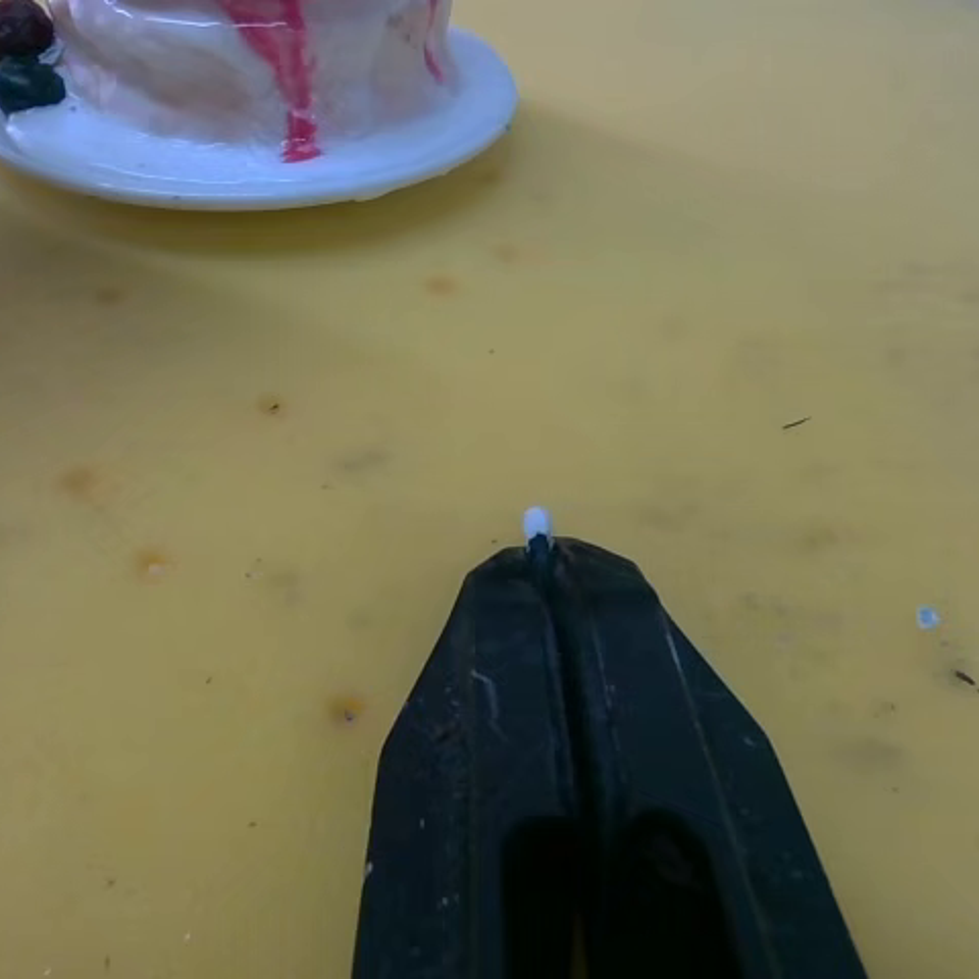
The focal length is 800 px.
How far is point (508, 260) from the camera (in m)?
0.163
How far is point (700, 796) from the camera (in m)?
0.061
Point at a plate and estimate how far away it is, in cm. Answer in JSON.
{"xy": [74, 147], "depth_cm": 15.4}
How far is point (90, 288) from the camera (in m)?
0.145
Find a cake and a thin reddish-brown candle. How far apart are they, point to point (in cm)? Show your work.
Cake: pixel (292, 76), depth ≈ 14.8 cm
Thin reddish-brown candle: pixel (274, 29), depth ≈ 14.3 cm
Gap across the image ≈ 0.6 cm
Depth gap = 14.8 − 14.3 = 0.5 cm
Distance = √(gap across the image² + depth gap²) = √(0.6² + 0.5²) = 0.8 cm
